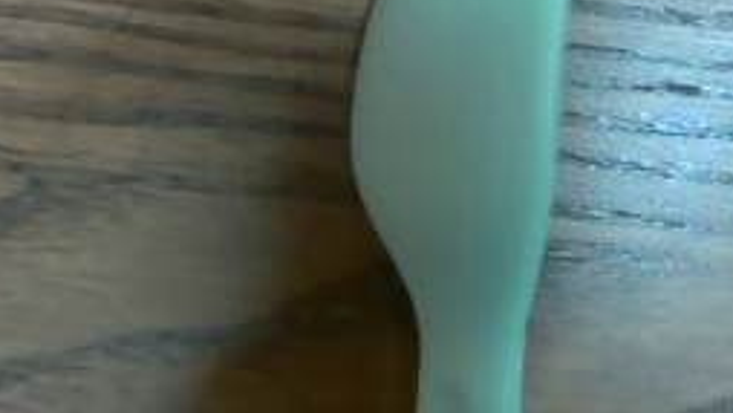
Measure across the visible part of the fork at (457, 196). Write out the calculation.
Actual size ≈ 2.0 cm
Edges: (358, 185), (550, 207)
Size in the image = √((550 − 358)² + (207 − 185)²) = 193 px
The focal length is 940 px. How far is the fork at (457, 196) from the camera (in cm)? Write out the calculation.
Depth = focal length × actual size / size in the image = 940 × 2.0 / 193 = 9.7 cm
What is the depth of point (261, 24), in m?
0.100
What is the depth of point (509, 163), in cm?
9.5
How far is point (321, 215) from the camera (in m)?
0.099
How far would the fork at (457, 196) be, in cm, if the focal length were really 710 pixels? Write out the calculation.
Depth = focal length × actual size / size in the image = 710 × 2.0 / 193 = 7.4 cm
